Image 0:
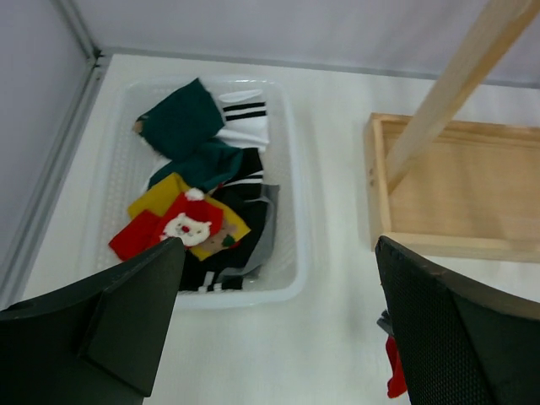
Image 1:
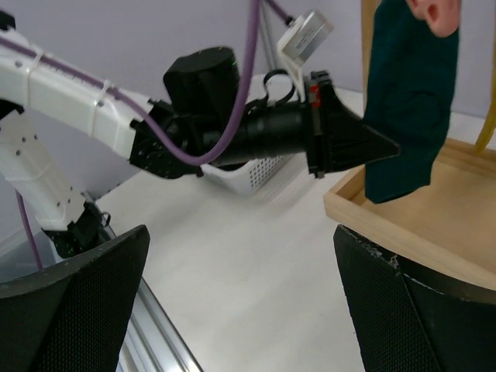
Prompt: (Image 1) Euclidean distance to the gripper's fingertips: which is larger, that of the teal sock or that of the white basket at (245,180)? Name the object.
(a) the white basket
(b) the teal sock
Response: (a)

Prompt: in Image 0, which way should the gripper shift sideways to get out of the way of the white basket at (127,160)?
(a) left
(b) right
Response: (b)

